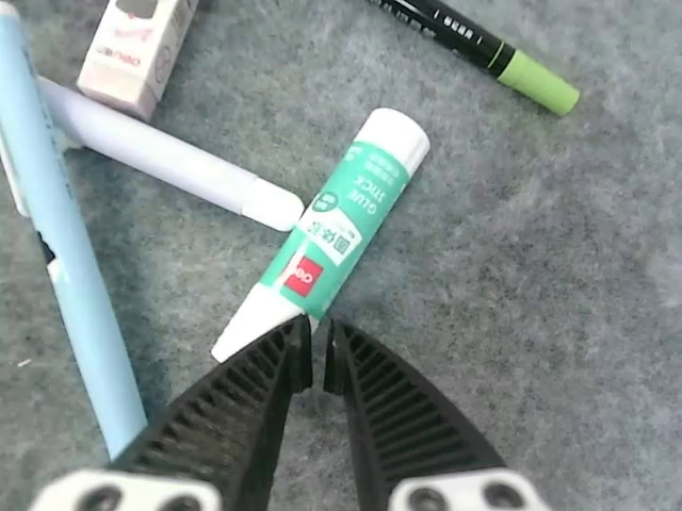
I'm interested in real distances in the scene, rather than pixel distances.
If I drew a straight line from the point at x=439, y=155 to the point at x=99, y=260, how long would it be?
10.4 centimetres
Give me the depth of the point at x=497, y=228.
15.1 centimetres
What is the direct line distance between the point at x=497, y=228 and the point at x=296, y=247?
6.5 centimetres
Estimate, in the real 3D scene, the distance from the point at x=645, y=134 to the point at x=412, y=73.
8.2 centimetres
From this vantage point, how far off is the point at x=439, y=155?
15.1 centimetres
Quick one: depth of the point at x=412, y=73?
15.3 centimetres
